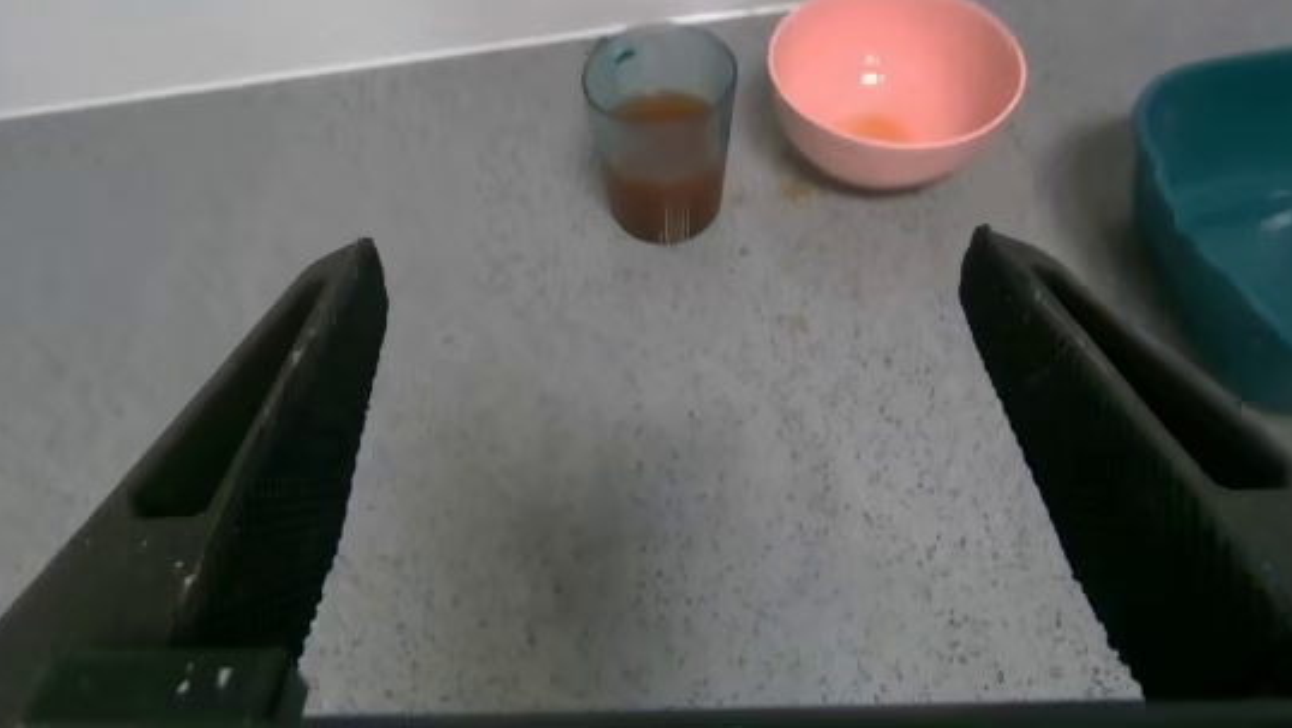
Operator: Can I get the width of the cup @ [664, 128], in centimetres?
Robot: 8 cm
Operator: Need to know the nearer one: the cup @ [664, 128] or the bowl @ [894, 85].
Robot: The cup
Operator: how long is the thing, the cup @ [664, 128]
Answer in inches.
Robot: 5 in
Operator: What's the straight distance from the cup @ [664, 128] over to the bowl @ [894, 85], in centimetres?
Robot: 22 cm
